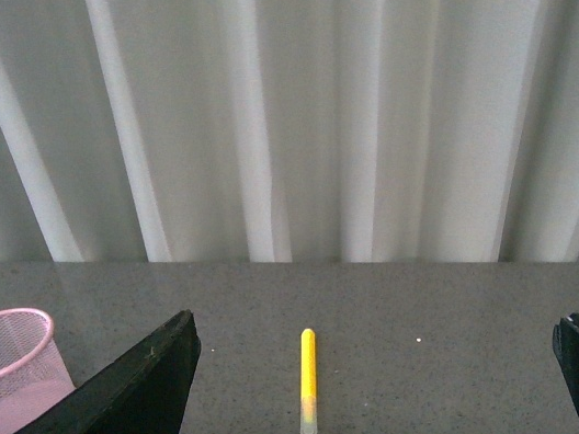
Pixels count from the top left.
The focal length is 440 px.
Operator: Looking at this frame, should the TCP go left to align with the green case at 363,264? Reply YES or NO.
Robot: not in frame
